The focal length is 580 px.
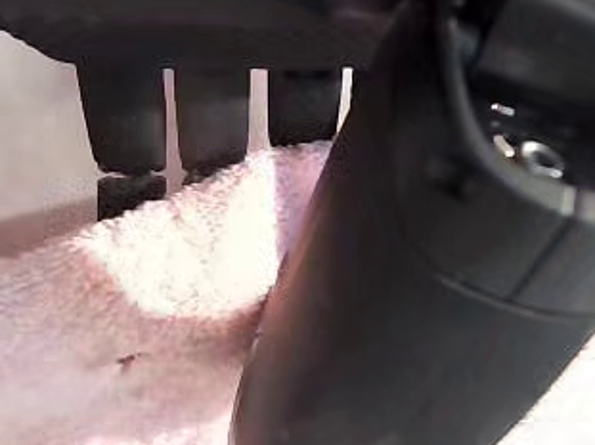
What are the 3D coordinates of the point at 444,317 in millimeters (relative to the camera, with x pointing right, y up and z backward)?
(17, -11, -67)

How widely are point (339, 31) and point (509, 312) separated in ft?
0.131

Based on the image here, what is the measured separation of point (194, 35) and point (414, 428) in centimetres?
6.3

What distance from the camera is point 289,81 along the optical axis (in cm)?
10.8

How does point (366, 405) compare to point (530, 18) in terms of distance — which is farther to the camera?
point (366, 405)

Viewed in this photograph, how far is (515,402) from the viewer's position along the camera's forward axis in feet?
0.247

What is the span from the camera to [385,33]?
66mm

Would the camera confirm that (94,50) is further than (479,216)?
Yes

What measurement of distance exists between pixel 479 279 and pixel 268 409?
53mm

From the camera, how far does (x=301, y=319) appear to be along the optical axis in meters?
0.087

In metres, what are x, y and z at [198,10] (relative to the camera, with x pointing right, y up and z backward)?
(-0.011, 0.024, -0.066)

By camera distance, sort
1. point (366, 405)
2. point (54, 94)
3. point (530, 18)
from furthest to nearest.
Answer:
point (54, 94), point (366, 405), point (530, 18)

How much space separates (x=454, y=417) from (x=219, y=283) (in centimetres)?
5.0

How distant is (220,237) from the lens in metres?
0.110

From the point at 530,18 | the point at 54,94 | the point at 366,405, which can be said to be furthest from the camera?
the point at 54,94

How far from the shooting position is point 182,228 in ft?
0.355

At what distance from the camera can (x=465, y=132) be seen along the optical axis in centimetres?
5.5

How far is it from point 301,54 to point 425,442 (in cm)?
5.9

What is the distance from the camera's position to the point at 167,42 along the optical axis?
81mm

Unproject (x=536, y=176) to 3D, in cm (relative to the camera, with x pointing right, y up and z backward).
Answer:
(2.3, 0.4, -5.5)

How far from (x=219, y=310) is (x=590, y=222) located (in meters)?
0.072

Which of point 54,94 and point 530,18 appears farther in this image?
point 54,94

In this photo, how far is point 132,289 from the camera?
10.6cm
